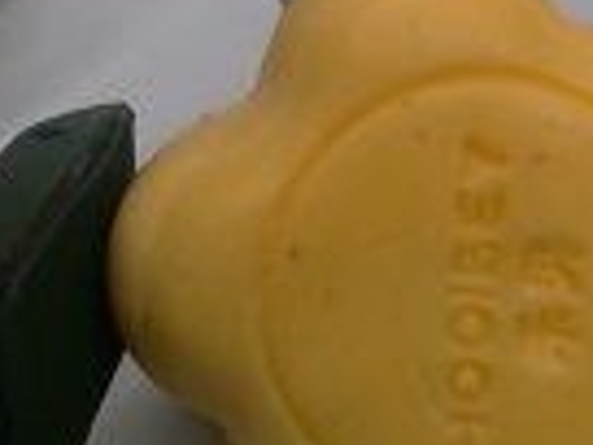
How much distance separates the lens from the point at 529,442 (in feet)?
0.23

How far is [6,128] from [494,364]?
0.09 metres

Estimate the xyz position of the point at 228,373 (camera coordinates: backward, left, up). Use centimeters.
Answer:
(-7.3, 0.5, -1.1)

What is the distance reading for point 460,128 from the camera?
0.07m

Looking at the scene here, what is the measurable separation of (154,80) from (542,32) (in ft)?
0.26

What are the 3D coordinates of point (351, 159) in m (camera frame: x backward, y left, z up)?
(-0.068, -0.004, 0.005)

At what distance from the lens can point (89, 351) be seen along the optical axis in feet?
0.27

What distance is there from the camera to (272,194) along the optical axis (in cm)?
7.0

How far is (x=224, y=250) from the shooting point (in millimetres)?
71

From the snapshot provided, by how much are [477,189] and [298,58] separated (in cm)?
1.7

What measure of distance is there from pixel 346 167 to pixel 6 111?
0.08 metres

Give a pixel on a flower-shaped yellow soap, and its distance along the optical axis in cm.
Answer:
(460, 303), 7.0 cm

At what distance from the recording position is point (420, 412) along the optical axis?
0.07 meters

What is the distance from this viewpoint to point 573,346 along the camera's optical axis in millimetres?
70

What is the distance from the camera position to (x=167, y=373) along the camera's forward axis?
7.7cm
